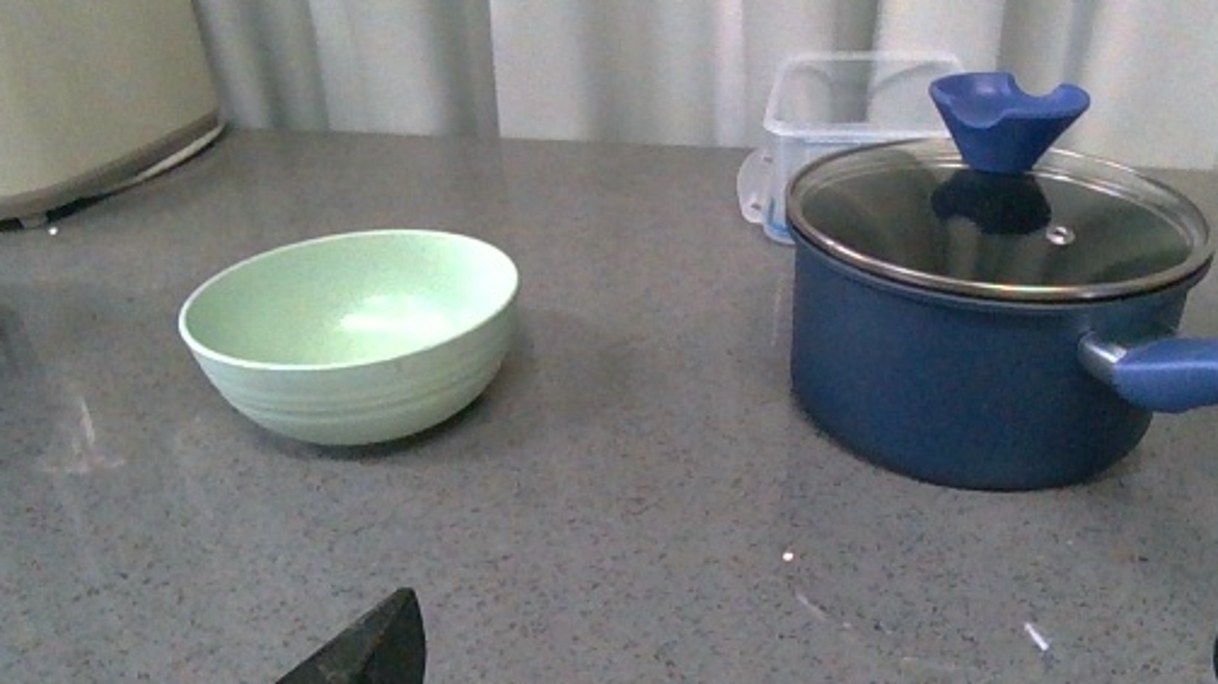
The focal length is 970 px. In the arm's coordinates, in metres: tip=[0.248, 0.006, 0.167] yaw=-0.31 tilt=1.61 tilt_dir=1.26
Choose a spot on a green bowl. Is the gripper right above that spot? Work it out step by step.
Green bowl: pixel (354, 339)
Spot straight below the gripper: below the picture
Offset right in the picture ≈ -0.189 m
Offset up in the picture ≈ 0.345 m
Picture right, in the arm's axes = (cos(yaw), sin(yaw)) = (cos(-0.31), sin(-0.31)) = (0.952, -0.305)
Picture up, in the arm's axes = (-sin(yaw), cos(yaw)) = (0.305, 0.952)
Move = offset right × picture right + offset up × picture up = -0.189 × (0.952, -0.305) + 0.345 × (0.305, 0.952) = (-0.075, 0.386) m
New position = tip + move = (0.248, 0.006) + (-0.075, 0.386) = (0.173, 0.392) m
Distance to move = √((-0.075)² + 0.386²) = 0.393 m
Lined up (within 0.02 m)? 0.393 ≥ 0.02, so no
